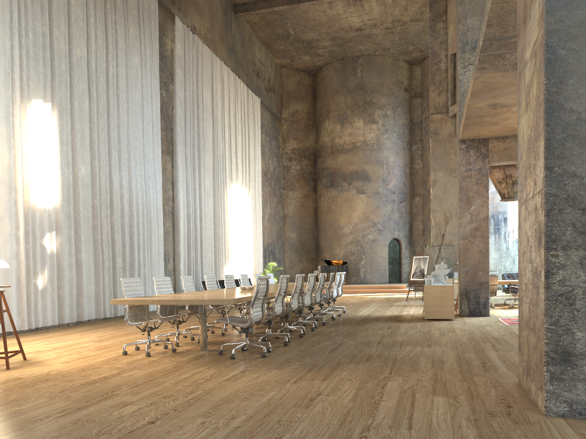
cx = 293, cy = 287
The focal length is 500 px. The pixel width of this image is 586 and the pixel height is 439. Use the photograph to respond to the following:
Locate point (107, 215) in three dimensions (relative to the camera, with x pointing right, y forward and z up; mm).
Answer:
(-4282, 11633, 1672)

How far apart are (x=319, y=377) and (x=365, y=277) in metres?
20.3

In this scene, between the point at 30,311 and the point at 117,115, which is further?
the point at 117,115

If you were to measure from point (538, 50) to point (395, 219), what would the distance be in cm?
2175

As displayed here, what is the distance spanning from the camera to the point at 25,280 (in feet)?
30.2

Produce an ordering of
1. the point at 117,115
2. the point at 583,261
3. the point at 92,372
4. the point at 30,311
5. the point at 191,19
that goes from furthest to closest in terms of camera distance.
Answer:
1. the point at 191,19
2. the point at 117,115
3. the point at 30,311
4. the point at 92,372
5. the point at 583,261

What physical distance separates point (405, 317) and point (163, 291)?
5652 mm

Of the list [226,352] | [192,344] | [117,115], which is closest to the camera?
[226,352]

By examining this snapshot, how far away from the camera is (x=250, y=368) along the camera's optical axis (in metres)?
5.57

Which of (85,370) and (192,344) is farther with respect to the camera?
(192,344)

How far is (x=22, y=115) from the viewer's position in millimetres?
9235

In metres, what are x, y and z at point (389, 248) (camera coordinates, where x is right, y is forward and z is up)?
(4.85, 25.28, 1.97)

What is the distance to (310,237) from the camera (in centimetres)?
2696

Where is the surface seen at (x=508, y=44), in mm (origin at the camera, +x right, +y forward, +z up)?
(2688, 6275, 3030)

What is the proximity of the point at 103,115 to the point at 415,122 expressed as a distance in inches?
730

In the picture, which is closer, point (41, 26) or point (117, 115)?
point (41, 26)

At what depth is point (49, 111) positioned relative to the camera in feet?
32.3

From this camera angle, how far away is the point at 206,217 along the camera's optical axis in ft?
55.0

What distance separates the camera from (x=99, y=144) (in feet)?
37.3

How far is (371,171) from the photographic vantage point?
24.8 m

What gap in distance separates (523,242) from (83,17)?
1070 centimetres

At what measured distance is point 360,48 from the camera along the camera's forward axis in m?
23.9

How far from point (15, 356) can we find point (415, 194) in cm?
2257
